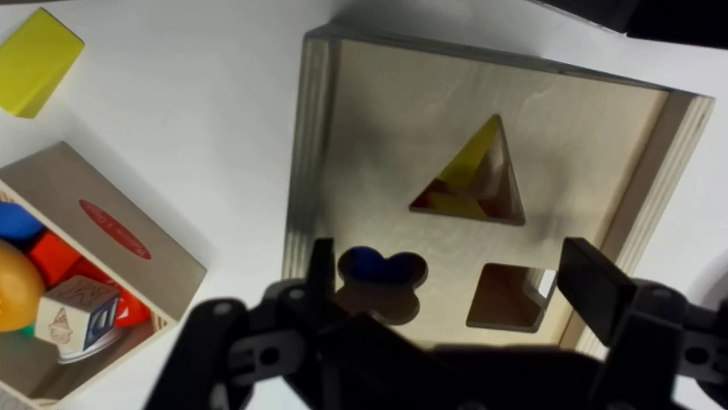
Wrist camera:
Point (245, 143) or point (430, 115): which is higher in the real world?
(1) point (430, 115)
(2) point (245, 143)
1
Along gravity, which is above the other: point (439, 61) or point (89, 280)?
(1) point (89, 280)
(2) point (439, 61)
2
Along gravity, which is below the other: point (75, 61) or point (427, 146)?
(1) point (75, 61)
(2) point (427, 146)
1
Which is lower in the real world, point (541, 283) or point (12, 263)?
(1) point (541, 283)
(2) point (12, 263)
2
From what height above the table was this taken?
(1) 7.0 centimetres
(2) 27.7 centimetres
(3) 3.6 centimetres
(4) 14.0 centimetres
2
